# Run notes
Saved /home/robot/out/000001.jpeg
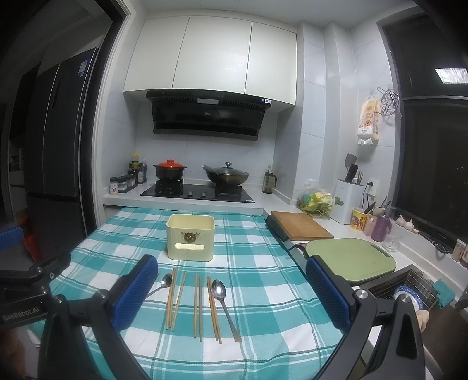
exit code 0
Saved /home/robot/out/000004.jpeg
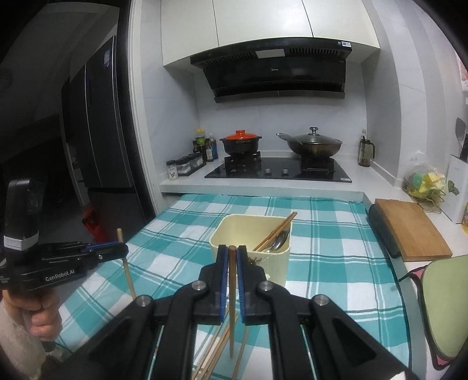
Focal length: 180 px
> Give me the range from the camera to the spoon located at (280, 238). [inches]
Maybe 15.1 inches.
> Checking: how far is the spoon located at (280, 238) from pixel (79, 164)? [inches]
Somewhere around 68.7 inches.
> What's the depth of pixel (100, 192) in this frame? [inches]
Pixel (100, 192) sits about 45.8 inches away.
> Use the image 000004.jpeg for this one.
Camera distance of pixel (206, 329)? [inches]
Approximately 11.3 inches.
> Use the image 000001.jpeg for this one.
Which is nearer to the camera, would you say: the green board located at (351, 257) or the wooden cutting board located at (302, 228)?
The green board is closest.
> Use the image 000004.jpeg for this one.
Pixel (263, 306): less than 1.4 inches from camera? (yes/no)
no
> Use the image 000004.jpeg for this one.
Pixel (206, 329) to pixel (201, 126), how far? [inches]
Somewhere around 53.5 inches.
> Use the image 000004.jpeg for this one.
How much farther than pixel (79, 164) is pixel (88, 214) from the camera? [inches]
By about 10.0 inches.
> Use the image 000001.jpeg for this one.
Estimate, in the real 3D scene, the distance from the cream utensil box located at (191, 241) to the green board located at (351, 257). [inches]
I'd say 23.0 inches.
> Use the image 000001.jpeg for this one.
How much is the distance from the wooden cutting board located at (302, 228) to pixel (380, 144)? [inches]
My estimate is 27.8 inches.
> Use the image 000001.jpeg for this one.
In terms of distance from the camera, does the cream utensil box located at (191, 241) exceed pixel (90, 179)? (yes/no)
no
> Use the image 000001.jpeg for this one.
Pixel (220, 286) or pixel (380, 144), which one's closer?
That's pixel (220, 286).
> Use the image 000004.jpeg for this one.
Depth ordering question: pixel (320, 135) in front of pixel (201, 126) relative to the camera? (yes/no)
yes
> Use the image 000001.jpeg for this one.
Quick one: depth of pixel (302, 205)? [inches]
About 43.0 inches from the camera.
